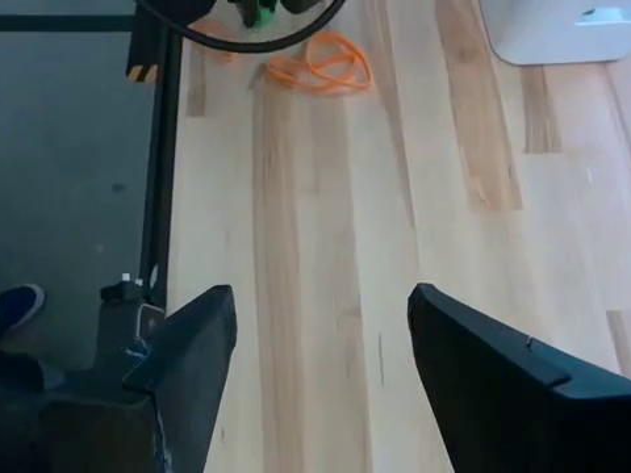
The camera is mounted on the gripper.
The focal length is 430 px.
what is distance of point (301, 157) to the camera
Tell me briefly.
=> Point (301, 157) has a depth from the camera of 35 cm.
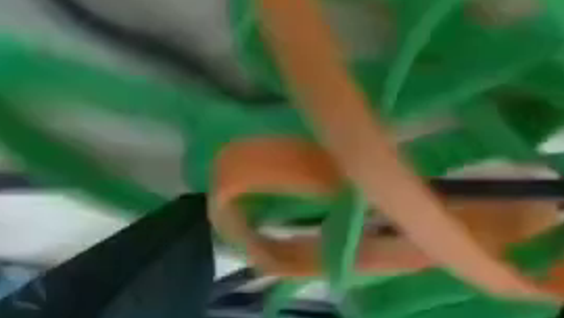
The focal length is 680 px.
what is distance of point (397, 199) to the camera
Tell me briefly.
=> Point (397, 199) has a depth from the camera of 6 cm.
